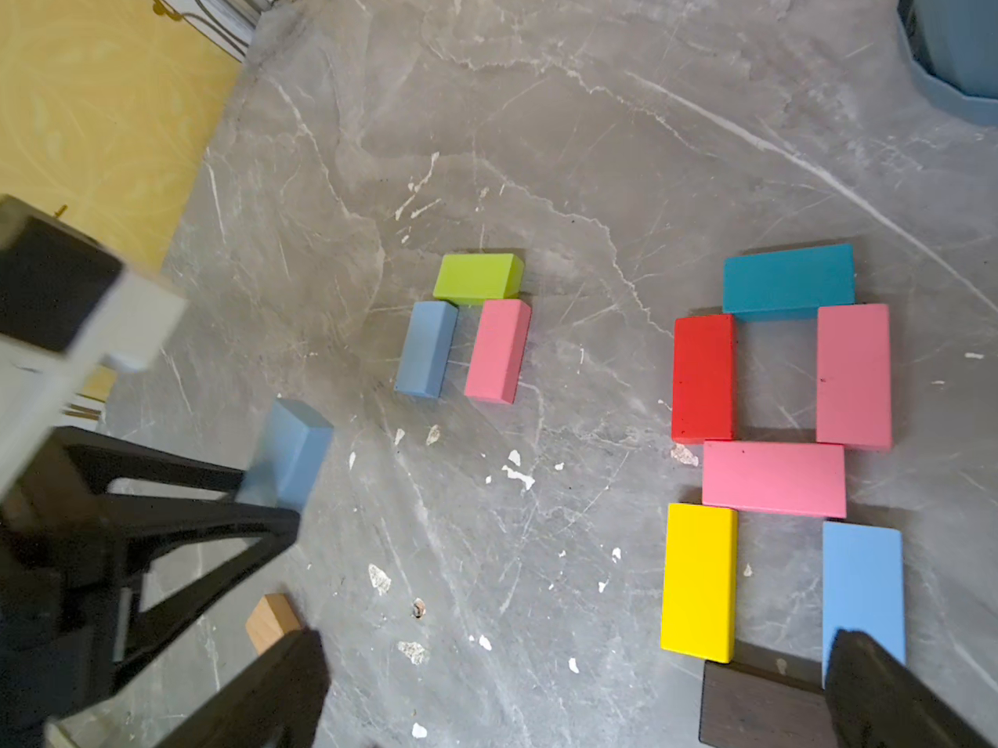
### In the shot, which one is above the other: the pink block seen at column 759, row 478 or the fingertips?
the pink block seen at column 759, row 478

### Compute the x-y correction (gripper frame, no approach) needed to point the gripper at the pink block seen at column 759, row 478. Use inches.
3.4 in to the right, 2.5 in down

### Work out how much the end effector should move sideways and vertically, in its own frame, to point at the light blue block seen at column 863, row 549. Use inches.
4.7 in to the right, 2.8 in down

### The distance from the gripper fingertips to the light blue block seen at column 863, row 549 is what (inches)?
6.7 in

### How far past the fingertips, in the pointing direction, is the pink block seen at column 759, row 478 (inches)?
5.1 in

